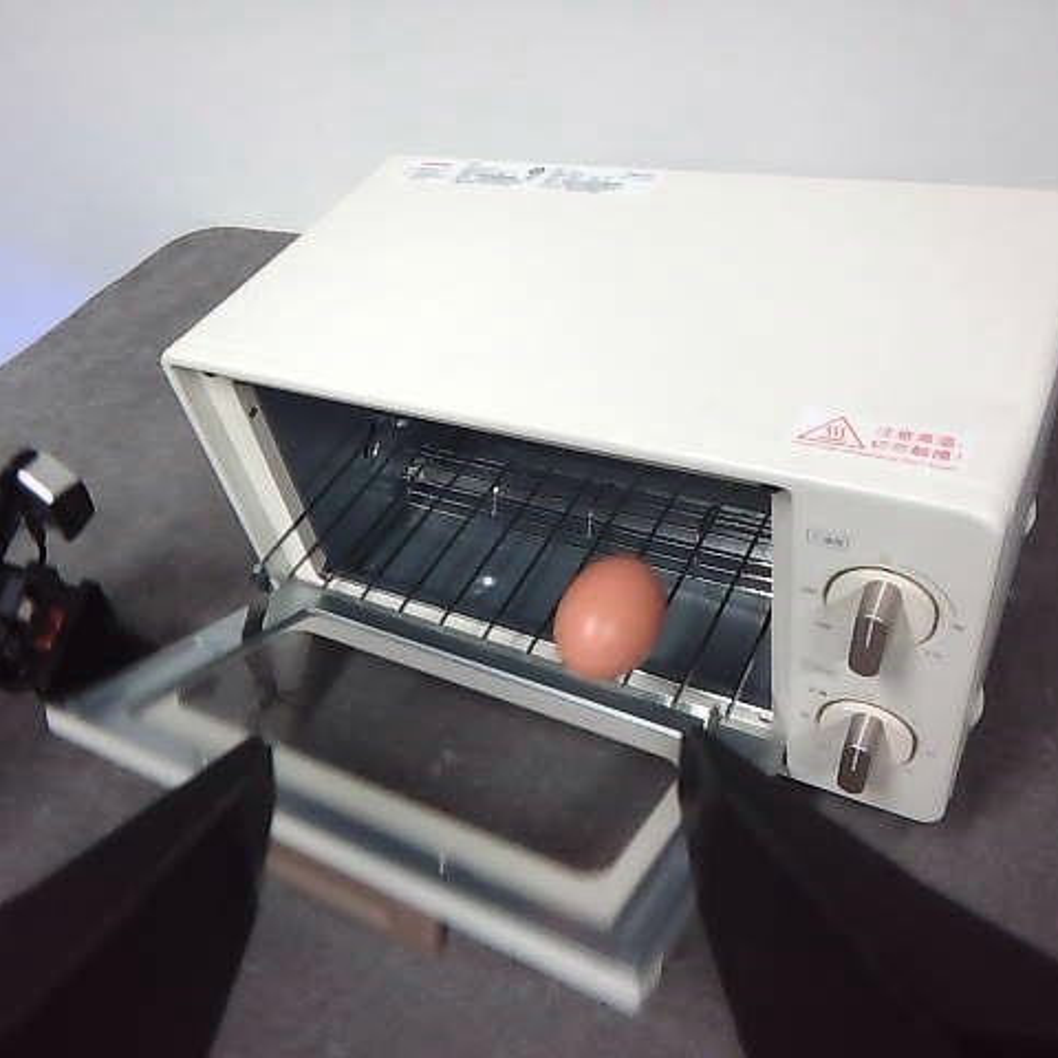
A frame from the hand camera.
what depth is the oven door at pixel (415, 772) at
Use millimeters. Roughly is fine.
around 509 mm
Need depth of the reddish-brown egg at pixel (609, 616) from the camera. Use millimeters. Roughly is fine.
around 428 mm
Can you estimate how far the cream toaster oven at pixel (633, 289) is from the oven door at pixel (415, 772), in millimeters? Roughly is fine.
around 262 mm
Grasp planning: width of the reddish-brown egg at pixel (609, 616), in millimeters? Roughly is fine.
around 44 mm
